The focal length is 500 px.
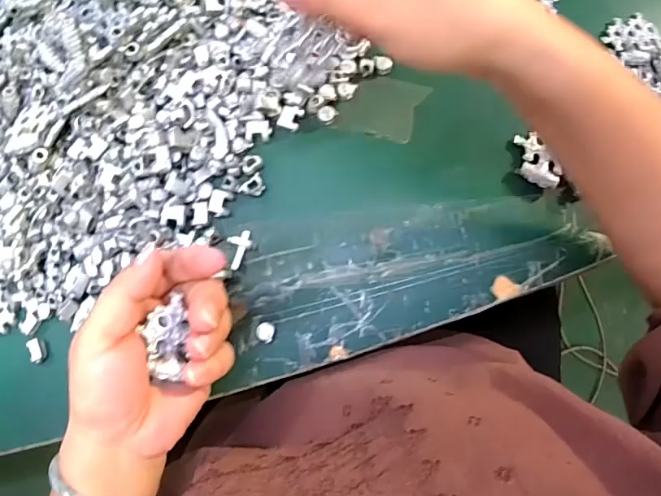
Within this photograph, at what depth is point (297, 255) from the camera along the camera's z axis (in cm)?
30.1

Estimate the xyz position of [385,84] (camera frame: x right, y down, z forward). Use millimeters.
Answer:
(37, -107, 314)

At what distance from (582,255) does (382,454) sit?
0.632 feet

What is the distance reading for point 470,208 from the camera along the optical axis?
0.999 feet

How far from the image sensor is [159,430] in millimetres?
227

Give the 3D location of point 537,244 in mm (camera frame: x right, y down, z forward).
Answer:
(133, -5, 301)

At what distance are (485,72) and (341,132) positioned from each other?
0.432 feet

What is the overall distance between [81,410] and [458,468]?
17.2 cm

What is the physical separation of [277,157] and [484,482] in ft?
0.72

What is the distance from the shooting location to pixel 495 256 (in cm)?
29.9

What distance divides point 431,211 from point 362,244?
48 millimetres

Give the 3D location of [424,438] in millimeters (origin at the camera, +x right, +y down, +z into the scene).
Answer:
(43, 82, 204)

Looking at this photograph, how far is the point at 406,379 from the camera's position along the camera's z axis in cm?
25.4

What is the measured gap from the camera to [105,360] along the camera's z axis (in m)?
0.20

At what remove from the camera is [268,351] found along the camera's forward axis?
0.962ft

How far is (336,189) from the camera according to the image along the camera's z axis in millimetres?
305

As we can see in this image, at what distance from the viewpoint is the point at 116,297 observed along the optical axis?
213 mm
